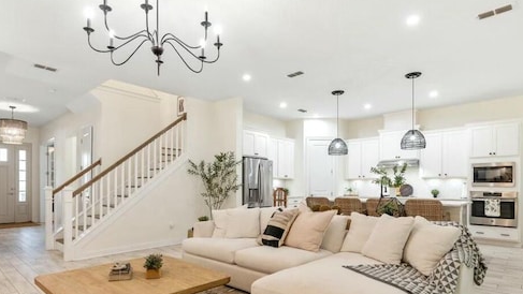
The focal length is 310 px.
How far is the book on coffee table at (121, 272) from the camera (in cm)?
255.5
